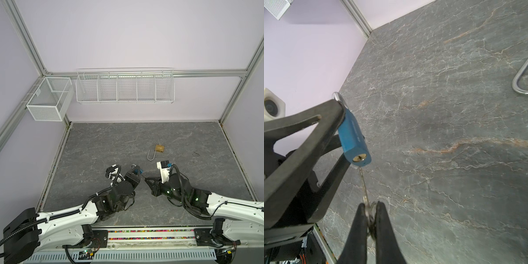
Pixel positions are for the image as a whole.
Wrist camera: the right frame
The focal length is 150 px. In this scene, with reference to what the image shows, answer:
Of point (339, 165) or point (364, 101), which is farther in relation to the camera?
point (364, 101)

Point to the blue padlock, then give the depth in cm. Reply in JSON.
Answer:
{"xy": [353, 134], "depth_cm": 9.8}

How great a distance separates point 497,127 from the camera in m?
0.249

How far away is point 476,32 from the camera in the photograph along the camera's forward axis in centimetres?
34.7

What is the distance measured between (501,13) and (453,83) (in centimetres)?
16.8

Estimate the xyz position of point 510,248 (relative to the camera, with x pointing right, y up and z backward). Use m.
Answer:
(0.121, -0.119, -0.191)

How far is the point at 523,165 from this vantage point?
216 millimetres

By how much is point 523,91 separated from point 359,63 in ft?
1.737

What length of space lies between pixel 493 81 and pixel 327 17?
648 mm

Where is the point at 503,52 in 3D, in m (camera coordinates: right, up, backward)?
(0.184, 0.133, -0.296)

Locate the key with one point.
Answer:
(363, 180)

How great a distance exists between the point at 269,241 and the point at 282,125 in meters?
0.073

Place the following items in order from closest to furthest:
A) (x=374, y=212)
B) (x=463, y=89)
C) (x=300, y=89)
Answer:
(x=374, y=212)
(x=463, y=89)
(x=300, y=89)

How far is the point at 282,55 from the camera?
18.24 inches

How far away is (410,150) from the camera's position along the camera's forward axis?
0.304 m

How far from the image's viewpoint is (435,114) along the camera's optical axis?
12.22 inches

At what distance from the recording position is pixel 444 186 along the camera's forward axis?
0.247 meters

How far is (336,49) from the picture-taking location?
61.1 cm

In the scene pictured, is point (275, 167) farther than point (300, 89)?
No
